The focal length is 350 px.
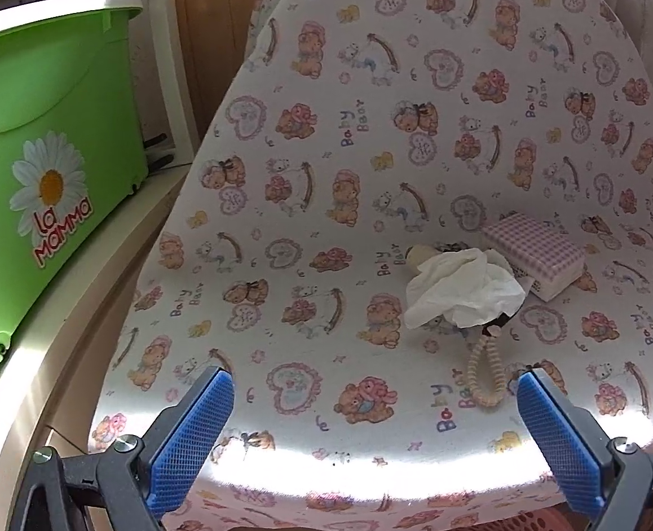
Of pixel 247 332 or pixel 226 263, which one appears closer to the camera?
pixel 247 332

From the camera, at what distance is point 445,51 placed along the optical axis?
9.14 inches

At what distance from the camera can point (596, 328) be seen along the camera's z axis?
182 mm

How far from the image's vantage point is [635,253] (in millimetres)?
232

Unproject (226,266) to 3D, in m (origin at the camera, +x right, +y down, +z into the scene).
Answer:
(-0.088, 0.001, 0.298)

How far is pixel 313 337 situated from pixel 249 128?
0.168 m

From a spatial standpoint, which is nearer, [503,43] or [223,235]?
[503,43]

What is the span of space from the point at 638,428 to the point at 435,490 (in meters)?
0.126

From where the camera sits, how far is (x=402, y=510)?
13.8 centimetres

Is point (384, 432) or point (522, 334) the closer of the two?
point (384, 432)

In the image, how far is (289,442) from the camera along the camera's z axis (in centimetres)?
16.6

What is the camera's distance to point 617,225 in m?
0.268

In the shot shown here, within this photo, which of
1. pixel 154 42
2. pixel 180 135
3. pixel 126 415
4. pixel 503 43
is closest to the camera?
pixel 126 415

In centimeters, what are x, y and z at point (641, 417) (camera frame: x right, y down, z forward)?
(17.9, 9.0, 12.3)

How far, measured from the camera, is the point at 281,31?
0.733 ft

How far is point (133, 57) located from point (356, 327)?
0.485 m

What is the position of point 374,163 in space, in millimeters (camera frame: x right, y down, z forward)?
(39, -86, 281)

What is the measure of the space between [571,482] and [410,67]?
0.283 meters

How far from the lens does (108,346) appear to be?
29.4cm

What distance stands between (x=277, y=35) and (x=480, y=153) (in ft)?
0.648

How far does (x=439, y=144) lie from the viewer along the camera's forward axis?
270 mm

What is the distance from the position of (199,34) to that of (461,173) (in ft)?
1.798

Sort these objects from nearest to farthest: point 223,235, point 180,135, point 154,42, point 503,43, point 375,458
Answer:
point 375,458 → point 503,43 → point 223,235 → point 154,42 → point 180,135
